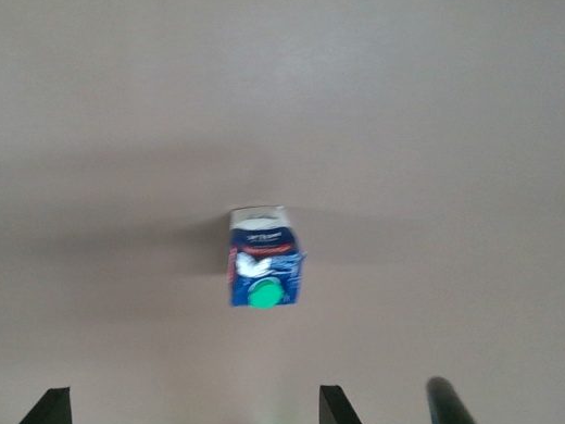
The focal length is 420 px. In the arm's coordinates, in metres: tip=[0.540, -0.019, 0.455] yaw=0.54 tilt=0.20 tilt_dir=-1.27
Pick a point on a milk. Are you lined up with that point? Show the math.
Milk: at (264, 270)
Going straight down, the gripper lands at: (227, 182)
Offset right in the picture ~ 0.044 m
Offset up in the picture ~ -0.055 m
Picture right, in the arm's axes = (cos(yaw), sin(yaw)) = (cos(0.54), sin(0.54)) = (0.858, 0.514)
Picture up, in the arm's axes = (-sin(yaw), cos(yaw)) = (-0.514, 0.858)
Move = offset right * picture right + offset up * picture up = 0.044 * (0.858, 0.514) + (-0.055) * (-0.514, 0.858) = (0.066, -0.025) m
Target = tip + move = (0.540, -0.019) + (0.066, -0.025) = (0.606, -0.044) m
Length of the move = sqrt(0.066**2 + (-0.025)**2) = 0.071 m
Lined up (within 0.02 m)? 0.071 >= 0.02, so no
